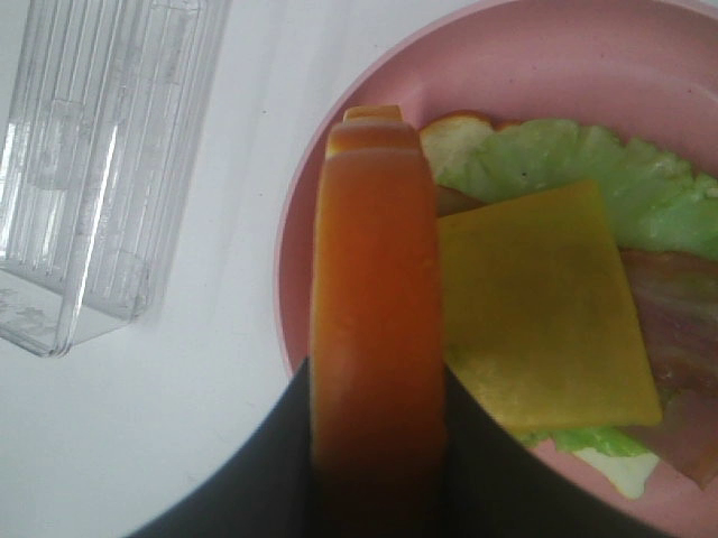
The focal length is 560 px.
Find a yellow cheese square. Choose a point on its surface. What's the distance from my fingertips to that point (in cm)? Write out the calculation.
Where the fingertips would meet: pixel (359, 394), depth ≈ 12.0 cm
Yellow cheese square: pixel (541, 304), depth ≈ 18.4 cm
Ahead = object depth − fingertip depth = 18.4 − 12.0 = 6.4 cm
Right of the fingertips ≈ 5.9 cm
Down from the fingertips ≈ -1.3 cm
Straight-line distance = √(ahead² + right² + down²) = √(6.4² + 5.9² + (-1.3)²) = 8.8 cm
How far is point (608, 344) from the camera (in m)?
0.178
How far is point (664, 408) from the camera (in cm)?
17.9
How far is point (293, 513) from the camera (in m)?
0.066
